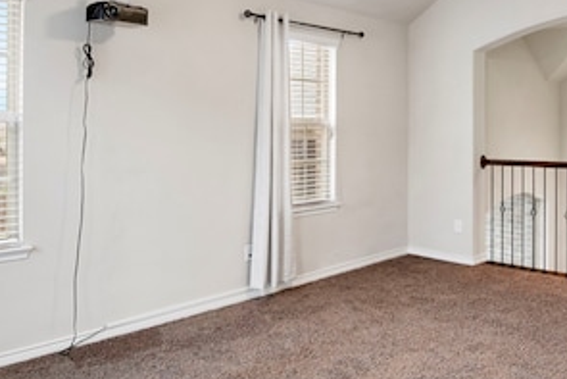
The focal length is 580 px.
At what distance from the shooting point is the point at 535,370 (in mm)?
3323

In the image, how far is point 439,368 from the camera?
3.36 metres

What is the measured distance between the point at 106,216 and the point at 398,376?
199cm

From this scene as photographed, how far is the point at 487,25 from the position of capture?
527 centimetres

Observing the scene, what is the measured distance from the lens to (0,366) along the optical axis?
337 centimetres

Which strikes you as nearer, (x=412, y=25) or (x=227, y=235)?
(x=227, y=235)

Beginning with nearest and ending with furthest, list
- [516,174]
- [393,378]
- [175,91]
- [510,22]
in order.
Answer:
[393,378]
[175,91]
[510,22]
[516,174]

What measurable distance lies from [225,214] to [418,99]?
2571 millimetres

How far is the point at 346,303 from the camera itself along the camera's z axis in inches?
179

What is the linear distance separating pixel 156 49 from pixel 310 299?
222cm

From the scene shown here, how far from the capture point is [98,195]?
12.1ft

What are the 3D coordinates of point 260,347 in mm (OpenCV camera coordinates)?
(-139, 939, 3688)

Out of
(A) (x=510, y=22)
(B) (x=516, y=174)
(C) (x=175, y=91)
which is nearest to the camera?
(C) (x=175, y=91)

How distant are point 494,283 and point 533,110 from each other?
12.7ft

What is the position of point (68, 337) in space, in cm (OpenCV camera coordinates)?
(-130, 87, 366)

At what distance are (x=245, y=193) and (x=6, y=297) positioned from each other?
1.83 metres

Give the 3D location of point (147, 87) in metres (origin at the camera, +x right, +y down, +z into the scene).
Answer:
(-0.92, -0.69, 3.86)

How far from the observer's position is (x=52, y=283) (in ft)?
11.7

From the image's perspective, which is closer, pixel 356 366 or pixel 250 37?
pixel 356 366

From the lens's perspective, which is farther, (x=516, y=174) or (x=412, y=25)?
(x=516, y=174)

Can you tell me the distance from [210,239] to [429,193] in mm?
2569

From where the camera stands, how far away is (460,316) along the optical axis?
4.22 meters

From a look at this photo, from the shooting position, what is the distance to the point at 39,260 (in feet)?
11.4
